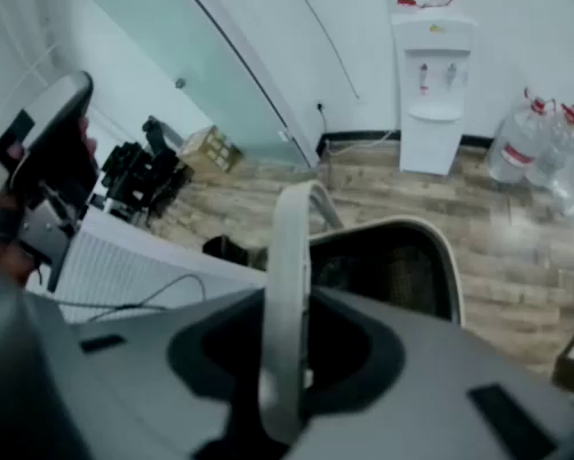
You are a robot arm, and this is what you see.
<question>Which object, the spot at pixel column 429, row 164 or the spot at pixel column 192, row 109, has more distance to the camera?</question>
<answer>the spot at pixel column 192, row 109</answer>
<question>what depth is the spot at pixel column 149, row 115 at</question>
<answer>1.83 m</answer>
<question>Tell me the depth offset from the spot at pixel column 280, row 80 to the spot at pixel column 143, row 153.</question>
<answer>1.53 m</answer>
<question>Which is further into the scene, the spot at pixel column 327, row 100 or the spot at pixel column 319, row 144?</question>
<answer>the spot at pixel column 319, row 144</answer>
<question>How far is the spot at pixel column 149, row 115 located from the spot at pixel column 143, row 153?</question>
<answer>0.74 m</answer>
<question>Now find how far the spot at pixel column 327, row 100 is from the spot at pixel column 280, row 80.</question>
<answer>0.34 m</answer>
